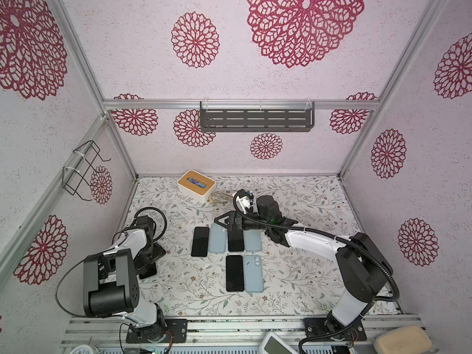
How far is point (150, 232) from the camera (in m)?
0.715
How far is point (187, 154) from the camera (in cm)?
116.9
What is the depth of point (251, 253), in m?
0.944
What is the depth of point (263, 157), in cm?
120.7
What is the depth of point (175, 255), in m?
0.938
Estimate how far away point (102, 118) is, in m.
0.940
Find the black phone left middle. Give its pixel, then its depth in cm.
(200, 243), 96.3 cm
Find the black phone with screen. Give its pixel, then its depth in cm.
(235, 280), 86.1 cm
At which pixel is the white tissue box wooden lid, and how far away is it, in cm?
(193, 184), 112.7 cm
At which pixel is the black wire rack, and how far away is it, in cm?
(72, 178), 73.9 cm
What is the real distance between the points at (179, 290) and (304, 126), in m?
0.853
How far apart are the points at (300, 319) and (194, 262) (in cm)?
45.3
